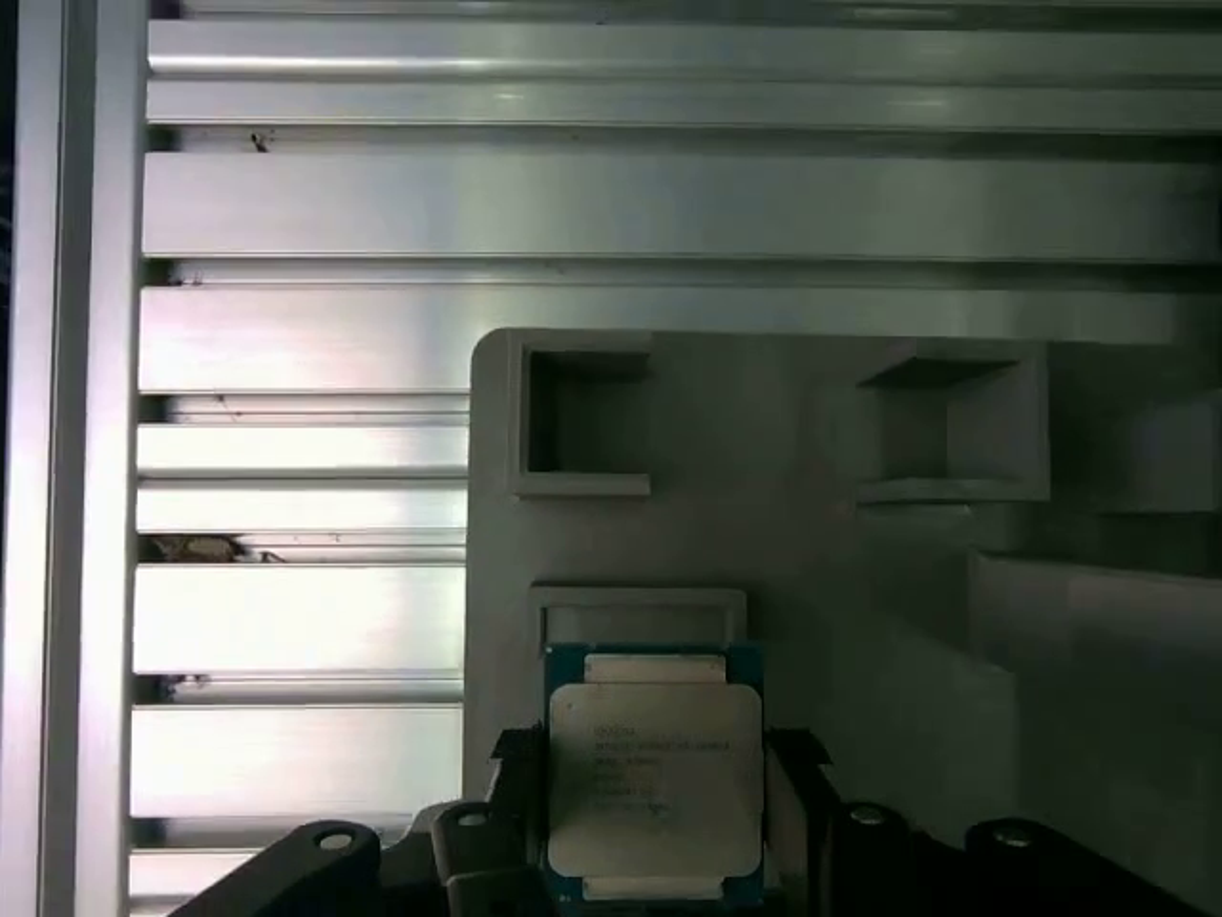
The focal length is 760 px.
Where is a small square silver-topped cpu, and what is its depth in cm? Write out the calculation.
Pixel: (655, 810)
Opposite edges: (552, 789), (760, 789)
Size in the image = 760 - 552 = 208 px
True size ~ 4.0 cm
Depth = focal length * true size / size in the image = 760 * 4.0 / 208 = 14.6 cm
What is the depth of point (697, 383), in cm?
21.2
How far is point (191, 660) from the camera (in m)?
0.211
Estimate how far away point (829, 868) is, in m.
0.102
